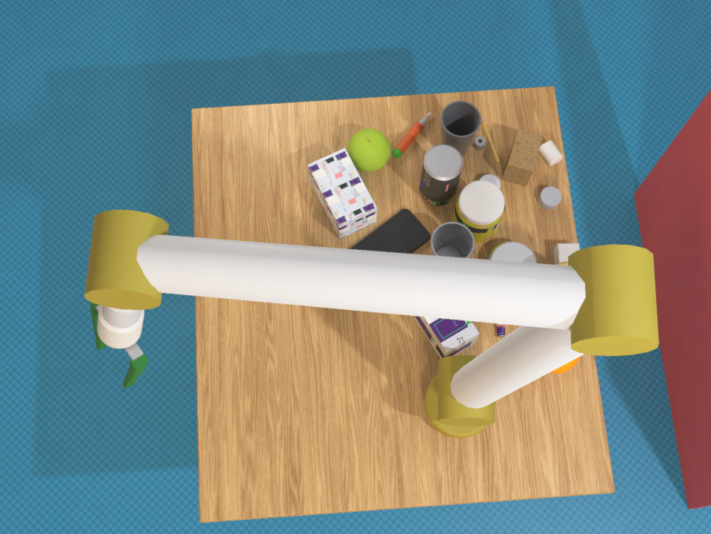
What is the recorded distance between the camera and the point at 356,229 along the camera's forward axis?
5.458 feet

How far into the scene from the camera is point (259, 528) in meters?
2.103

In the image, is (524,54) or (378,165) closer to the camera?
(378,165)

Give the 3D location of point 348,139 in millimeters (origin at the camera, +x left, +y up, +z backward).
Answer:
(13, 232, -1729)

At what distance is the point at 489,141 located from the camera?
1719 mm

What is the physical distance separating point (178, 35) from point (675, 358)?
146.9cm

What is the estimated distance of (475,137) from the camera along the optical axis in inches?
67.34

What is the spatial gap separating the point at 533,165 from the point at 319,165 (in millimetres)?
368

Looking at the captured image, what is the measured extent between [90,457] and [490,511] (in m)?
0.905

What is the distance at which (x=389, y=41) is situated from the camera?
2480 mm

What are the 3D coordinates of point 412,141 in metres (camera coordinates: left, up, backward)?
(-0.103, 0.226, -1.718)

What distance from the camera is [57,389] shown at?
7.208ft

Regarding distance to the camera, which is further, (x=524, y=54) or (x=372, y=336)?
(x=524, y=54)

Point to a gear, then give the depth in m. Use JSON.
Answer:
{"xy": [479, 143], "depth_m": 1.707}

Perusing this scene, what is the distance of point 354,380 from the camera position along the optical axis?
1.592 metres

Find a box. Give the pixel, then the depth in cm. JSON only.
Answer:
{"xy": [342, 193], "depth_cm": 162.0}

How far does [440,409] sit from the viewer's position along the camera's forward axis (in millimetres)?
1450

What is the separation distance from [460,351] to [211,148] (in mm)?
576

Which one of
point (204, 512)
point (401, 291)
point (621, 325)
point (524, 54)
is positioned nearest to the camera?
point (621, 325)
